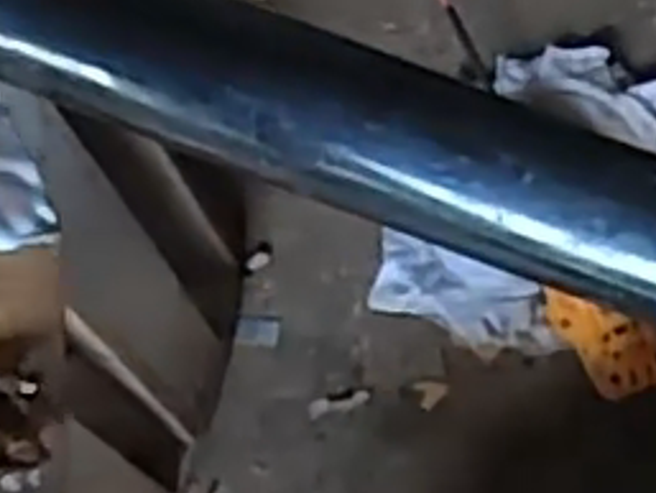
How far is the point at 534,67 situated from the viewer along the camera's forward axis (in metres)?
0.918

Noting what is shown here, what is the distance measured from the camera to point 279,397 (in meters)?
0.874

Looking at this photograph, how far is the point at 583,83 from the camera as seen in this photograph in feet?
2.958

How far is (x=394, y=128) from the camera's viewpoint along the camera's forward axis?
13.30 inches

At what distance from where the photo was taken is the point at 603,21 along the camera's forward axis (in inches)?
36.68

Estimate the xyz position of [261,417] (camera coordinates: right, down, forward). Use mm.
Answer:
(-37, 100, 872)

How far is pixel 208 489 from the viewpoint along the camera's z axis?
33.84 inches

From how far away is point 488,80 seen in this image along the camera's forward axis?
0.937 meters

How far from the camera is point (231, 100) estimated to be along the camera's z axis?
34.5cm

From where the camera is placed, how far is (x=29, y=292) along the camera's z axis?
0.880 ft
